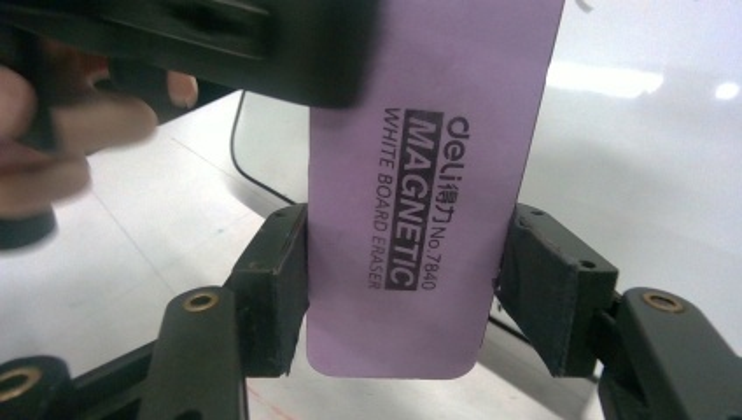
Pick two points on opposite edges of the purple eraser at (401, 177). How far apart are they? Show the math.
True size ≈ 5.0 cm
Endpoints: (310, 156), (513, 203)
Size in pixels = √((513 - 310)² + (203 - 156)²) = 208 px
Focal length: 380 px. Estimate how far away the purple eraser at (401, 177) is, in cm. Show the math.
Depth = focal length · true size / size in pixels = 380 · 5.0 / 208 = 9.1 cm
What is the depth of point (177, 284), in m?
0.247
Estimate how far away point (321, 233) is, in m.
0.095
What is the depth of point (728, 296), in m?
0.144
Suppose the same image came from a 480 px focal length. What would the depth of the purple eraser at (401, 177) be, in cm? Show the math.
Depth = focal length · true size / size in pixels = 480 · 5.0 / 208 = 11.5 cm
